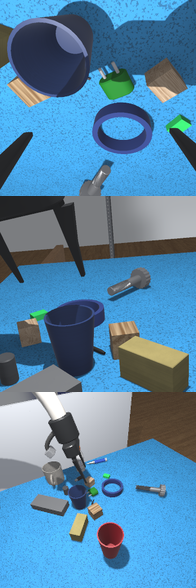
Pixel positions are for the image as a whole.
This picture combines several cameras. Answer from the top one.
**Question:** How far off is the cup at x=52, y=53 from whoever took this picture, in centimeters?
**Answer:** 19.7 centimeters

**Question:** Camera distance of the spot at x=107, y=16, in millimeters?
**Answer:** 190 millimeters

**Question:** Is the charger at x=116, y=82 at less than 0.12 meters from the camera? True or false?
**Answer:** false

